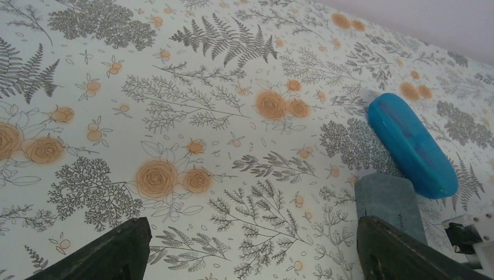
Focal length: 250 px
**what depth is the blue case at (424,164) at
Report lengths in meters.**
0.328 m.

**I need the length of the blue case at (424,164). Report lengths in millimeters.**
156 mm.

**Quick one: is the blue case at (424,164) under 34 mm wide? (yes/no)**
No.

